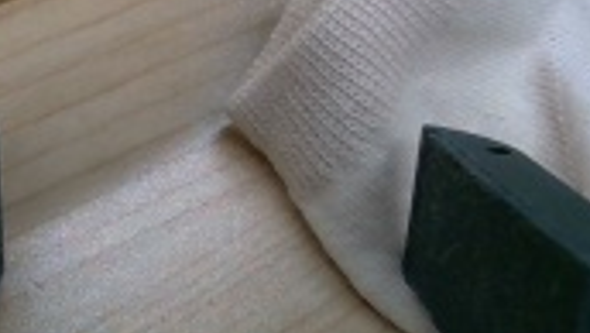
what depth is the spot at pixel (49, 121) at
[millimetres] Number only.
115
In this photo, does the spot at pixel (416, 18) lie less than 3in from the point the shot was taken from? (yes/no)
no
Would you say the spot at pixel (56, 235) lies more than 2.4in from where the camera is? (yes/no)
yes
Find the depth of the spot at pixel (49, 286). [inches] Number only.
4.0
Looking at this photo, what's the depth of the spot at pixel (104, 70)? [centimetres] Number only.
12.2
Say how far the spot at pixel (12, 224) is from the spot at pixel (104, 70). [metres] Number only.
0.032
